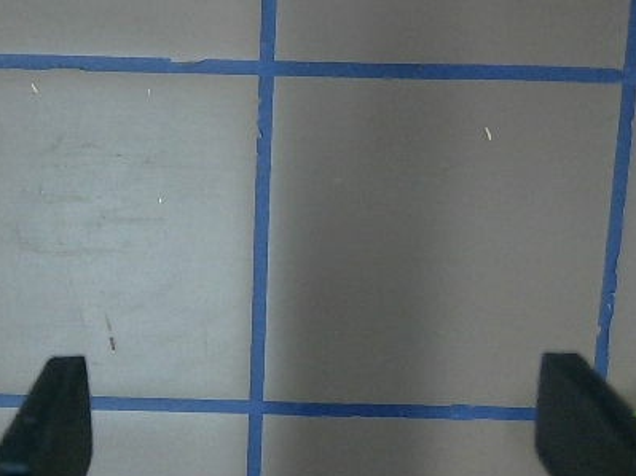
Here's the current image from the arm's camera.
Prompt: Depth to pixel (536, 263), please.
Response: 525mm.

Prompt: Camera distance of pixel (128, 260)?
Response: 506mm.

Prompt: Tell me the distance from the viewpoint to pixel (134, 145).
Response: 490mm.

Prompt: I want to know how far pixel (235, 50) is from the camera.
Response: 481mm.

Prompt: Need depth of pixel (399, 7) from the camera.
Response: 483mm.

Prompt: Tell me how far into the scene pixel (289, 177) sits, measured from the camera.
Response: 501mm.

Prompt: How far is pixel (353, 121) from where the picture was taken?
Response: 496mm.

